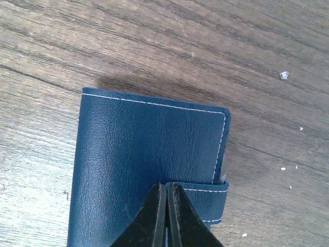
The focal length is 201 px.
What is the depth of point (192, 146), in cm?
10.0
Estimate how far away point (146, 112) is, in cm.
9.6
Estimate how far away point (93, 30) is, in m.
0.11
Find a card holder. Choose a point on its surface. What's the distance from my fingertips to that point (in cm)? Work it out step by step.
Where the fingertips would meet: at (166, 195), depth ≈ 9.5 cm
Card holder: at (144, 148), depth ≈ 9.8 cm
Ahead = object depth - fingertip depth = 9.8 - 9.5 = 0.3 cm
Right of the fingertips ≈ -1.1 cm
Down from the fingertips ≈ -2.2 cm
Total distance = sqrt(ahead^2 + right^2 + down^2) = sqrt(0.3^2 + (-1.1)^2 + (-2.2)^2) = 2.5 cm
